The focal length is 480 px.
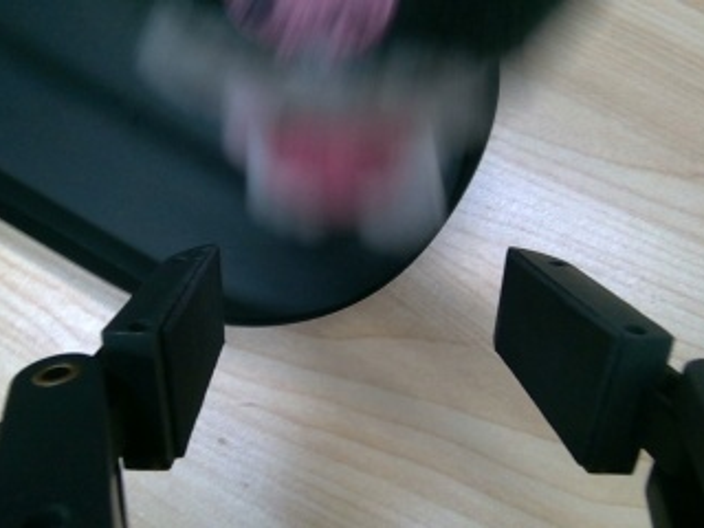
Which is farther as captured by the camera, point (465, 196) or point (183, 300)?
point (465, 196)

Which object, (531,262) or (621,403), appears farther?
(531,262)

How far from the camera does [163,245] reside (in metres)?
0.172

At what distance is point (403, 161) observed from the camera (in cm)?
17.4

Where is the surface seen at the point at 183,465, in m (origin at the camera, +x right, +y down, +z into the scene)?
(-0.060, 0.071, 0.165)

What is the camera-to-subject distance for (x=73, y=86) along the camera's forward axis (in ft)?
0.576

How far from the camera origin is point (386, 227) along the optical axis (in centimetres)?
17.3

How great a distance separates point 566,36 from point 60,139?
19.5 centimetres

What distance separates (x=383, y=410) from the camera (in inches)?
6.63

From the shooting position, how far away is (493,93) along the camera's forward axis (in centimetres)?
18.0

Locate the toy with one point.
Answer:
(328,141)

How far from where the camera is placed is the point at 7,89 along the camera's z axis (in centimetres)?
17.6

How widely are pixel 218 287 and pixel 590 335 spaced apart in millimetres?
73

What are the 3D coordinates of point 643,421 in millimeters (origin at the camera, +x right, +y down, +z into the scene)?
(43, 24, 74)

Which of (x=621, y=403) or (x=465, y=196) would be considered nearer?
(x=621, y=403)

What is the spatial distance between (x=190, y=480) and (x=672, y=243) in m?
0.190

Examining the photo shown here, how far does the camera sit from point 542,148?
179 mm

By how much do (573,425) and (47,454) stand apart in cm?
7.7
